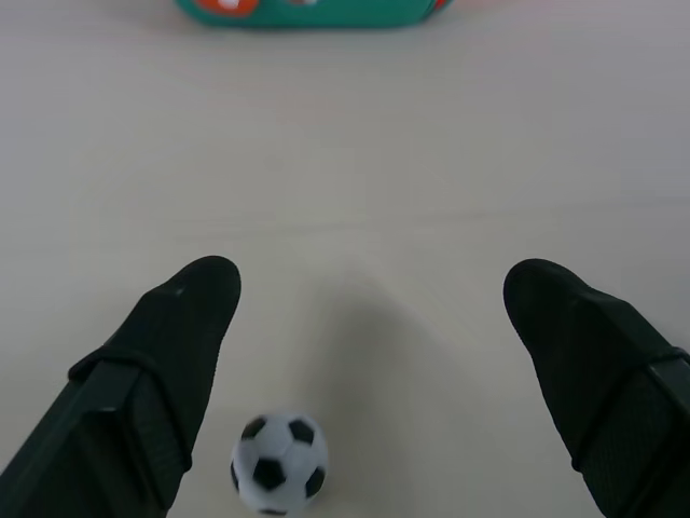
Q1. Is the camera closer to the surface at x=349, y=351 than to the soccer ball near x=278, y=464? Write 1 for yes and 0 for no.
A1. 0

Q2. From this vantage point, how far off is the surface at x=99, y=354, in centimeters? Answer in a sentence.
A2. The estimated depth of the surface at x=99, y=354 from the camera is 6.3 centimeters.

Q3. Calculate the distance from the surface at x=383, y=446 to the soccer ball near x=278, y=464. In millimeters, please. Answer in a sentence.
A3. distance from the surface at x=383, y=446 to the soccer ball near x=278, y=464 is roughly 25 millimeters

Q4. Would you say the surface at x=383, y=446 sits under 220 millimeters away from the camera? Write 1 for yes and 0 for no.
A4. 1

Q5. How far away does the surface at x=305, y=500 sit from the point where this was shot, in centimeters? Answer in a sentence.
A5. The surface at x=305, y=500 sits 9.3 centimeters from the camera.

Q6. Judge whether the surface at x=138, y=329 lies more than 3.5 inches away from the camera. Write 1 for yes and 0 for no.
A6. 0

